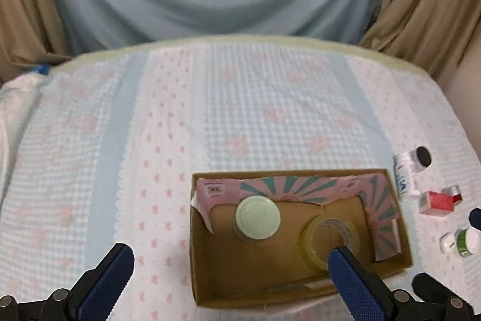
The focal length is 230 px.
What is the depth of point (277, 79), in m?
0.551
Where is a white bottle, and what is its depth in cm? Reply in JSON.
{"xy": [408, 189], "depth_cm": 38.7}
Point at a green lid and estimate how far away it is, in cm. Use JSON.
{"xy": [257, 214], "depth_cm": 34.9}
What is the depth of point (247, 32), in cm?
75.2
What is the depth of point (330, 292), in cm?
24.2
